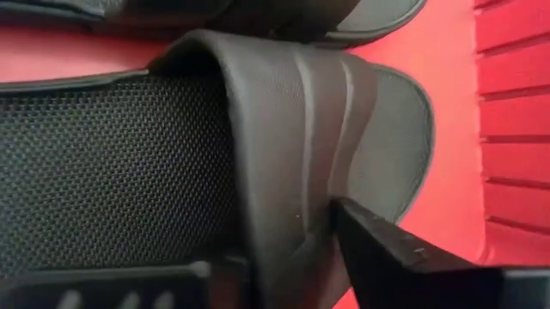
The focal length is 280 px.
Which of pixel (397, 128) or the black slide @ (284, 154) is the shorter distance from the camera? the black slide @ (284, 154)
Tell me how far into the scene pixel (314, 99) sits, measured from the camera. 3.5 in
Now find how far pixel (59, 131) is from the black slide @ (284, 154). 3.0 in
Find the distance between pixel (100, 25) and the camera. 3.8 in
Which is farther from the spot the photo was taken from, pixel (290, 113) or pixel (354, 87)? pixel (354, 87)
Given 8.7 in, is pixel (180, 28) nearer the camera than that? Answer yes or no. yes
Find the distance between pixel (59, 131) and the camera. 3.7 in
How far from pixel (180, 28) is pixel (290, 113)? 2.2 in
